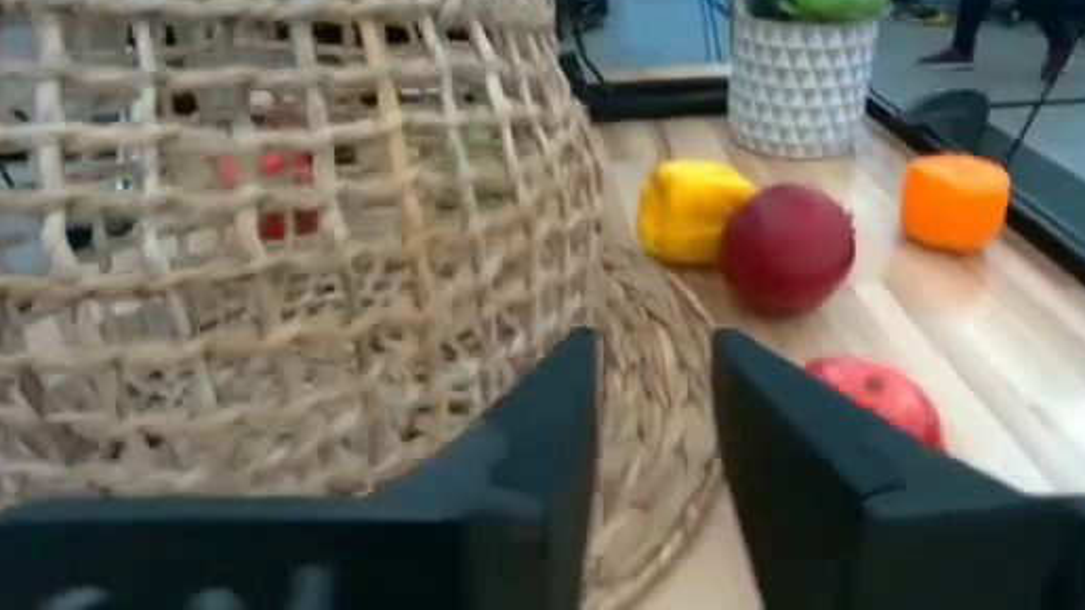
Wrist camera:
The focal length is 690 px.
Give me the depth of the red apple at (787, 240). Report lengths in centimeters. Approx. 40.4 cm
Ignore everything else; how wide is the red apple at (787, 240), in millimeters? Approx. 83 mm
